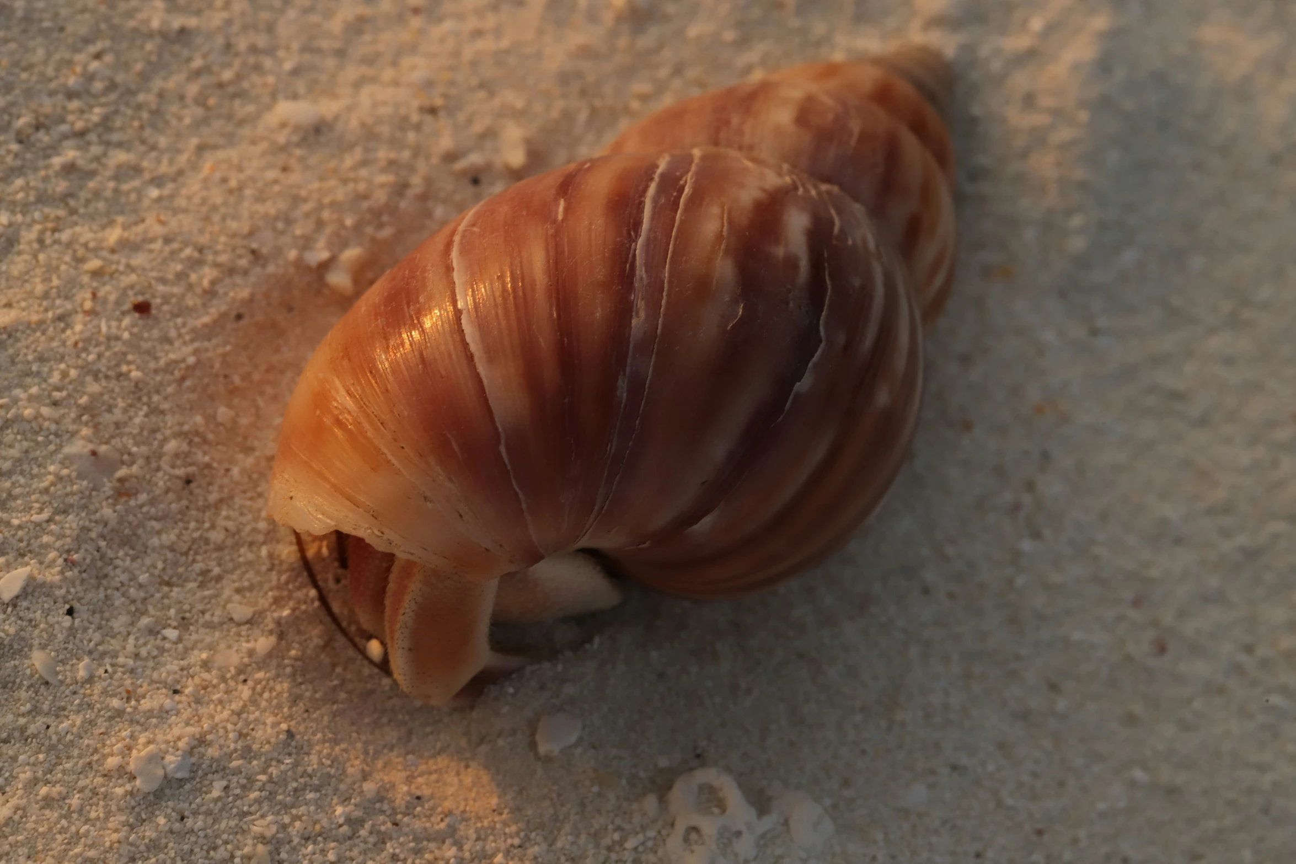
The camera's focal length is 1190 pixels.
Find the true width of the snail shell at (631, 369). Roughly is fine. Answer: approximately 4 cm
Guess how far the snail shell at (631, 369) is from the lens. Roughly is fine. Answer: approximately 9 cm
